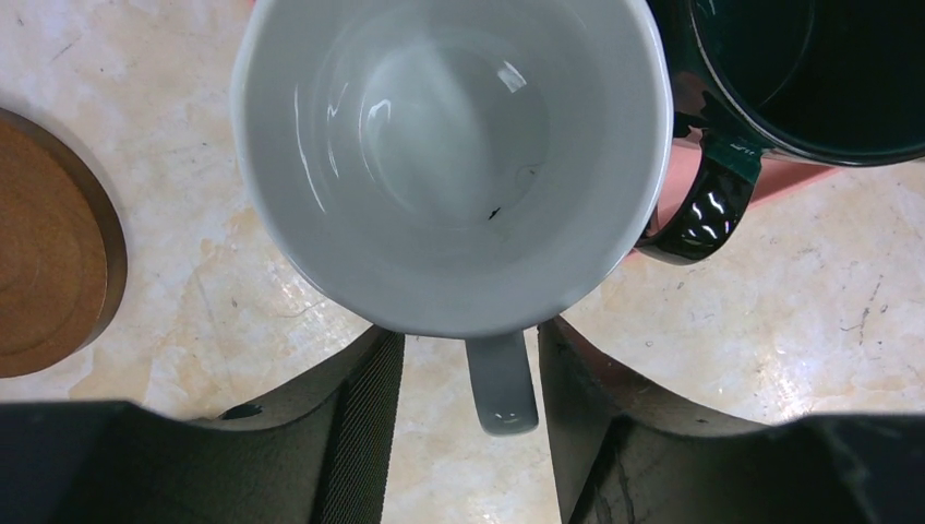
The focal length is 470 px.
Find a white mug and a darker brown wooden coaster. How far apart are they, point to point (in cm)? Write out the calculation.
White mug: at (454, 124), depth ≈ 11.4 cm
Darker brown wooden coaster: at (62, 240), depth ≈ 18.0 cm
Gap across the image ≈ 15.6 cm
Depth gap = 18.0 − 11.4 = 6.6 cm
Total distance = √(gap across the image² + depth gap²) = √(15.6² + 6.6²) = 16.9 cm
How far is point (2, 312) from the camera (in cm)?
18.7
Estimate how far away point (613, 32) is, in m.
0.091
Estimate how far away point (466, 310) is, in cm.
10.1
